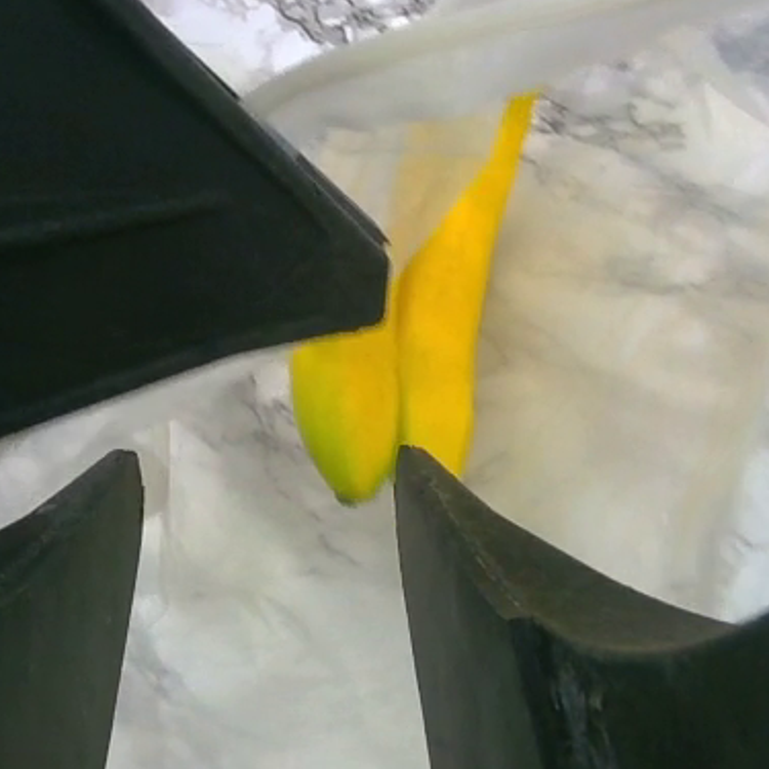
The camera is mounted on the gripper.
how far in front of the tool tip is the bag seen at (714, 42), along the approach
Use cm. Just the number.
20.6
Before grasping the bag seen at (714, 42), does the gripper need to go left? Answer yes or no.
No.
